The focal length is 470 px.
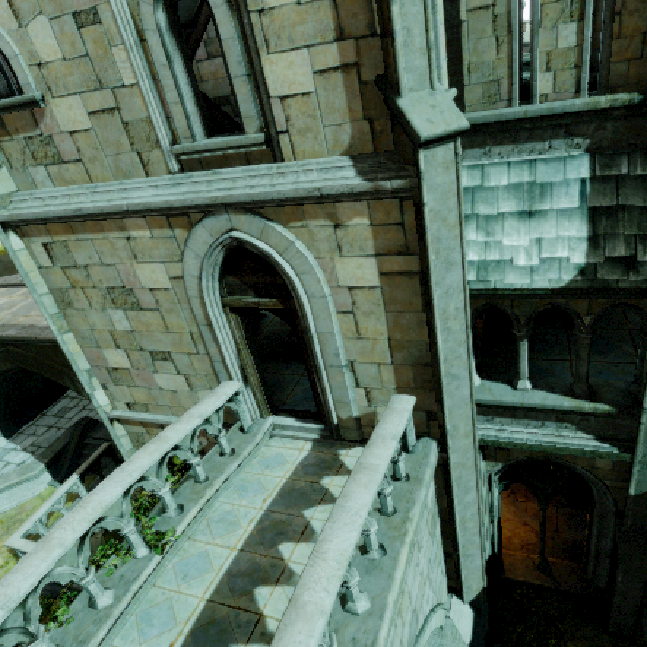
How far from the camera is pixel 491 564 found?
11165 mm

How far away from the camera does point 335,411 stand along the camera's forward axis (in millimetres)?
8115

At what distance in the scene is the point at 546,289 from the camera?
692 centimetres

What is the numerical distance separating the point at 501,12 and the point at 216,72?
25.8ft

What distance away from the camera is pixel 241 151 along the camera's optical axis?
6.40 m

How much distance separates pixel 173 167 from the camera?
6.98 meters

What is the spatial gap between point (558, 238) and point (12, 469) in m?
19.2

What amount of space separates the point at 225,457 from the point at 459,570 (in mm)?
5017

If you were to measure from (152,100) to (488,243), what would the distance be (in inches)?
211

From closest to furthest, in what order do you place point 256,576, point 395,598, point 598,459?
1. point 395,598
2. point 256,576
3. point 598,459

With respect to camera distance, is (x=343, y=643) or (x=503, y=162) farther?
(x=503, y=162)

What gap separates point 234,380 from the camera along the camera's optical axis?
8536 mm

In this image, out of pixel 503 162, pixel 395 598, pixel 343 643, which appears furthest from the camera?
pixel 503 162

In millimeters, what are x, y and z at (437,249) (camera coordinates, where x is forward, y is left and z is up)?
(5783, -1454, 944)

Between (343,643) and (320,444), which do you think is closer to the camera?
(343,643)

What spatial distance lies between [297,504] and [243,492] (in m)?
0.99

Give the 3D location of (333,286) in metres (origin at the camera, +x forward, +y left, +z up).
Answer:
(6.81, -0.17, 0.54)

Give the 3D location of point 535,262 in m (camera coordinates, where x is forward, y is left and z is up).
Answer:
(6.93, -3.27, 0.94)

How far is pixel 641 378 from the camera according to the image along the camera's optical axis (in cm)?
742

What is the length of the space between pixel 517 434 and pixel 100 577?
700 centimetres

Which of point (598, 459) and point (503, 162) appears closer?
point (503, 162)

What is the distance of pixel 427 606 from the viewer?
7742 millimetres

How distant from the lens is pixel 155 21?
5.92m
